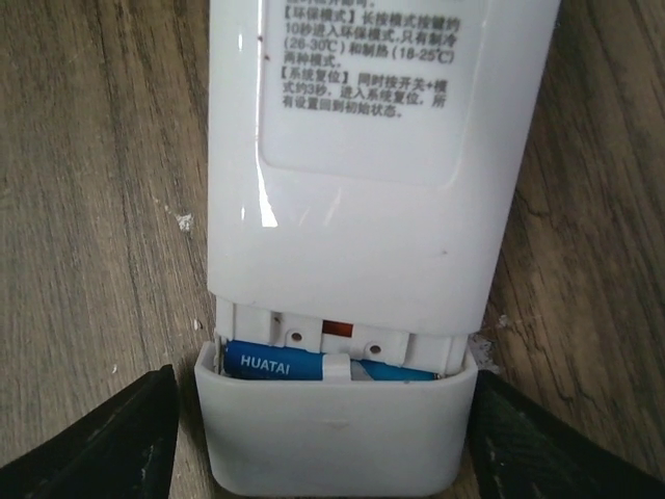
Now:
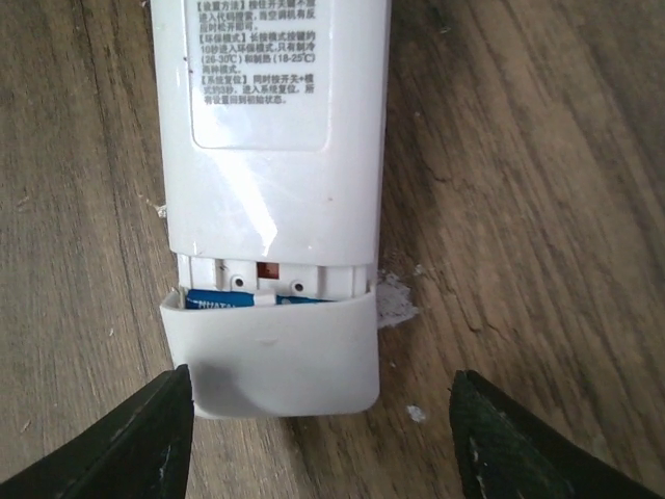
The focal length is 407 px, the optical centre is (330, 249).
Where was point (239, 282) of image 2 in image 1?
[297, 336]
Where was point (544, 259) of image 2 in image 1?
[655, 320]
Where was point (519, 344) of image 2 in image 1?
[617, 419]
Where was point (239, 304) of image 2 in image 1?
[298, 367]
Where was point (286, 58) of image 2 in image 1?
[411, 54]
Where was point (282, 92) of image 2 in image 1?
[397, 101]
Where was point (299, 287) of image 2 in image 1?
[376, 349]
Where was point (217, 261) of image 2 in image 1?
[273, 313]
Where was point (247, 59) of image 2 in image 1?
[353, 49]
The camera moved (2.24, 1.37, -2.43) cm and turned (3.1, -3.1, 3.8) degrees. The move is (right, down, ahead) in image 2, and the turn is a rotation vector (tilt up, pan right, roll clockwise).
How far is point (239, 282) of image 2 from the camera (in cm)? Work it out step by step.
Same point in image 1: (297, 336)
Lens distortion: small
Corrected for the turn = (297, 336) rotated by (-3.1, 3.1, -3.8) degrees = (325, 360)
Shift in x = 325 − 239 = 86 px
Pixels from centre = 325 − 330 = -5 px
Depth = (focal length × move right − pixels from centre × move ahead) ÷ shift = (407 × 2.24 − (-5) × (-2.43)) ÷ 86 = (911.68 − 12.15) ÷ 86 = 899.53 ÷ 86 = 10.5 cm
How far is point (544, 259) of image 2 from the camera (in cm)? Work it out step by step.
Same point in image 1: (655, 320)
Lens distortion: small
Corrected for the turn = (655, 320) rotated by (-3.1, 3.1, -3.8) degrees = (701, 323)
Shift in x = 701 − 544 = 157 px
Pixels from centre = 701 − 330 = 371 px
Depth = (focal length × move right − pixels from centre × move ahead) ÷ shift = (407 × 2.24 − 371 × (-2.43)) ÷ 157 = (911.68 − (-901.53)) ÷ 157 = 1813.21 ÷ 157 = 11.5 cm
